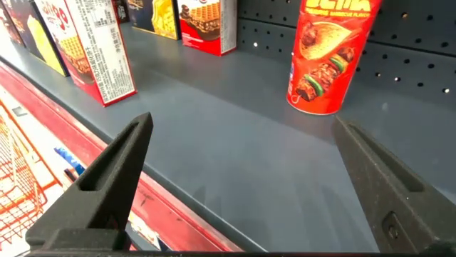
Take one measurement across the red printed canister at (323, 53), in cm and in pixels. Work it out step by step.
Actual size ≈ 7.4 cm
Endpoints: (293, 48), (359, 59)
Size in the image = √((359 - 293)² + (59 - 48)²) = 67 px
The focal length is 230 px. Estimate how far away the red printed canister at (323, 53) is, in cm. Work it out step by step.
Depth = focal length · actual size / size in the image = 230 · 7.4 / 67 = 25.4 cm
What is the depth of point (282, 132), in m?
0.28
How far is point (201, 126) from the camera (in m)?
0.29
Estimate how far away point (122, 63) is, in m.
0.30
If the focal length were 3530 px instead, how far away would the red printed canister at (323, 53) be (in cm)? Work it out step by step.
Depth = focal length · actual size / size in the image = 3530 · 7.4 / 67 = 389.9 cm
